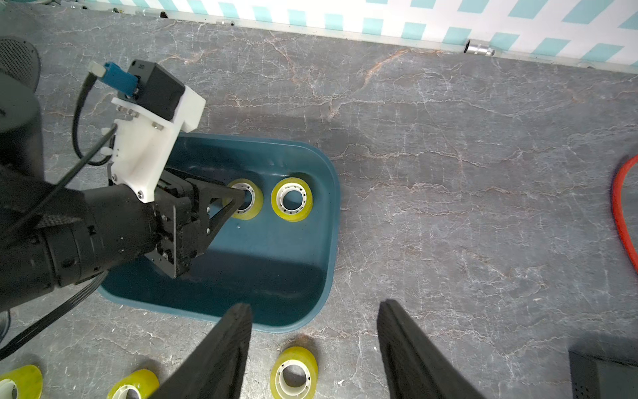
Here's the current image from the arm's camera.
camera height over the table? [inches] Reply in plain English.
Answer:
The camera is 10.8 inches above the table.
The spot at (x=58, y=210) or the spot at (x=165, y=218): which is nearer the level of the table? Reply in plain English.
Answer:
Of the spot at (x=58, y=210) and the spot at (x=165, y=218), the spot at (x=165, y=218) is lower.
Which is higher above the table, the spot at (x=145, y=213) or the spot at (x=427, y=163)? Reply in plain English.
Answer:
The one that's higher is the spot at (x=145, y=213).
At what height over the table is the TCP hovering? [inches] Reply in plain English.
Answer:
The fingertips are 6.7 inches off the table.
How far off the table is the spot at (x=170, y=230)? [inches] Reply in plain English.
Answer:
Measured up from the table, the spot at (x=170, y=230) is at 4.3 inches.
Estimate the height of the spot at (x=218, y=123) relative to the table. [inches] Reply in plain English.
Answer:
Measured up from the table, the spot at (x=218, y=123) is at 0.0 inches.
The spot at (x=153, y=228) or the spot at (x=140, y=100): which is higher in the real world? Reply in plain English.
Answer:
Of the spot at (x=153, y=228) and the spot at (x=140, y=100), the spot at (x=140, y=100) is higher.
